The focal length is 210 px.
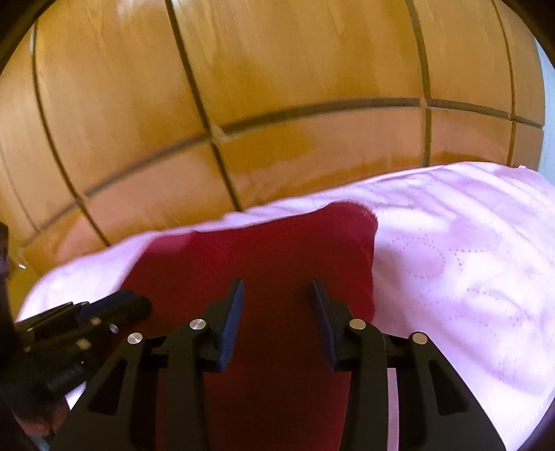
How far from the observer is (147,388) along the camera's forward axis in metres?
0.049

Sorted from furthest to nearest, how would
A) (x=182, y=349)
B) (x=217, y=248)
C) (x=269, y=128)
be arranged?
1. (x=269, y=128)
2. (x=217, y=248)
3. (x=182, y=349)

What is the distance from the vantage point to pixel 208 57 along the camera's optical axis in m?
0.223

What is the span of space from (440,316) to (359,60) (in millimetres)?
344

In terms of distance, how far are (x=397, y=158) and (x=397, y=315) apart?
0.298 m

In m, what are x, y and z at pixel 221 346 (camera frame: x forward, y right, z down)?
(0.070, -0.021, 0.044)

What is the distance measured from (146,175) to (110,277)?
8.33 inches

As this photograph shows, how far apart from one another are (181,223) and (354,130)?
0.366 metres

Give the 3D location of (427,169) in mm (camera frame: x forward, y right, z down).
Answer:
(308, 272, -110)

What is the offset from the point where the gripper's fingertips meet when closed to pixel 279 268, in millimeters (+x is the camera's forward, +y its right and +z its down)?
(35, 0, -6)

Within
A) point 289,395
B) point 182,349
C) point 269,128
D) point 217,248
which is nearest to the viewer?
point 182,349

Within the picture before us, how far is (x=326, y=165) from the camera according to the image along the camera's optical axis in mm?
344

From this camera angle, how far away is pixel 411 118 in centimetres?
28.2

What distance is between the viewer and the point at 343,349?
0.068 m

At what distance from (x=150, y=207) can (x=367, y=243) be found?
39.7 centimetres

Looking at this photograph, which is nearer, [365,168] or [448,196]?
[448,196]

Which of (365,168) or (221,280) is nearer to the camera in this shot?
(221,280)

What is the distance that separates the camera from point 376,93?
0.262 metres

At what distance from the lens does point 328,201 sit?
28.8cm

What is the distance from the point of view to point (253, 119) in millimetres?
292

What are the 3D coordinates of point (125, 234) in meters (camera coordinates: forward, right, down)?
(0.412, -0.362, 0.012)

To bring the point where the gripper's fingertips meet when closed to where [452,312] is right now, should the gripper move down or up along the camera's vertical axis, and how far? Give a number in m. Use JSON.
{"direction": "down", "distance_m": 0.036}

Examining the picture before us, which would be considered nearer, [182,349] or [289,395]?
[182,349]

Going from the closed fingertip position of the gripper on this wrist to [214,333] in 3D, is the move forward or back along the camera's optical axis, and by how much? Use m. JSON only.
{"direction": "back", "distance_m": 0.055}

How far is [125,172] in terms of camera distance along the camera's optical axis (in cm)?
32.4

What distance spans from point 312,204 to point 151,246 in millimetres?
217

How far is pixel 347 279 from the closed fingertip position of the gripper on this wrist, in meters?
0.050
